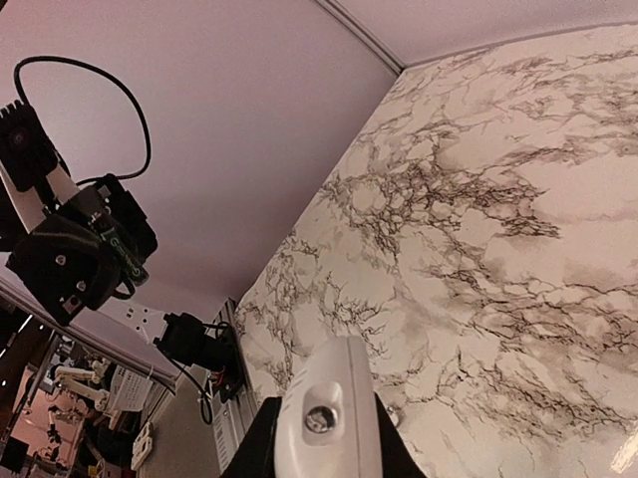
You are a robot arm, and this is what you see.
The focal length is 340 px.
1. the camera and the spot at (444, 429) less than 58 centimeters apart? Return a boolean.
True
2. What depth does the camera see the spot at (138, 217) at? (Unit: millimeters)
Roughly 235 millimeters
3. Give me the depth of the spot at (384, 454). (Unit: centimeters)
Roughly 6.2 centimeters
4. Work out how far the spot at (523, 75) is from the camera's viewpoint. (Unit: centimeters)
Roughly 37.8 centimeters
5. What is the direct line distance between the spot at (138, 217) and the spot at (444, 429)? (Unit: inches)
Roughly 11.6 inches
